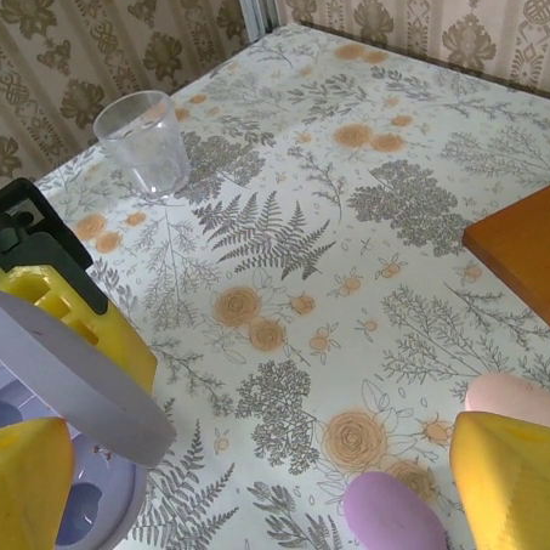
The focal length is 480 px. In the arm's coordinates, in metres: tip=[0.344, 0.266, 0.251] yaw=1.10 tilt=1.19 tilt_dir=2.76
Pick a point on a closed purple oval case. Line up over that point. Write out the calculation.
Closed purple oval case: pixel (392, 515)
Going straight down, the gripper lands: below the image
Gap right in the image ≈ 0.030 m
Gap up in the image ≈ 0.032 m
Image right, in the arm's axes = (cos(yaw), sin(yaw)) = (cos(1.10), sin(1.10)) = (0.454, 0.891)
Image up, in the arm's axes = (-sin(yaw), cos(yaw)) = (-0.891, 0.454)
Move = gap right * image right + gap up * image up = 0.030 * (0.454, 0.891) + 0.032 * (-0.891, 0.454) = (-0.015, 0.041) m
Target = tip + move = (0.344, 0.266) + (-0.015, 0.041) = (0.329, 0.307) m
Length of the move = sqrt((-0.015)^2 + 0.041^2) = 0.044 m
Lined up to begin with (within 0.02 m)? 0.044 >= 0.02, so no
